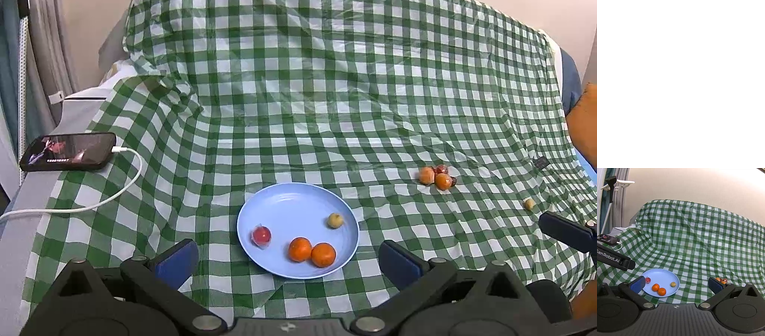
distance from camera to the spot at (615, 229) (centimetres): 55
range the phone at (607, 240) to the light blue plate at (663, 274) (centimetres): 38
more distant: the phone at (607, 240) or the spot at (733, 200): spot at (733, 200)
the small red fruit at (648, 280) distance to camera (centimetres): 44
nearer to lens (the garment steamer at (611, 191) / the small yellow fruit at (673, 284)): small yellow fruit
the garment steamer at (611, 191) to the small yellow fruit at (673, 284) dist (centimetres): 93
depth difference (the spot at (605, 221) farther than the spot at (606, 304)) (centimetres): 61
